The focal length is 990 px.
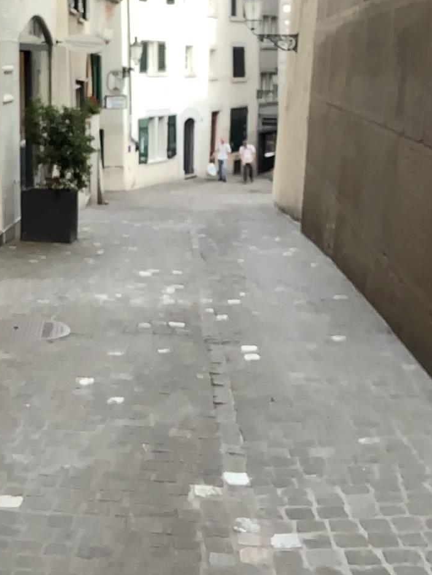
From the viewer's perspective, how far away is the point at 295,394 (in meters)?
5.01

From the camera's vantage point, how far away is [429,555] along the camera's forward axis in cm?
332

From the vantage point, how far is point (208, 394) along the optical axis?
495cm

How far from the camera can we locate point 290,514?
11.9 feet

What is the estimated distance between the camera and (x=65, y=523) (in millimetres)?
3433

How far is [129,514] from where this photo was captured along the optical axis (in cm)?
355
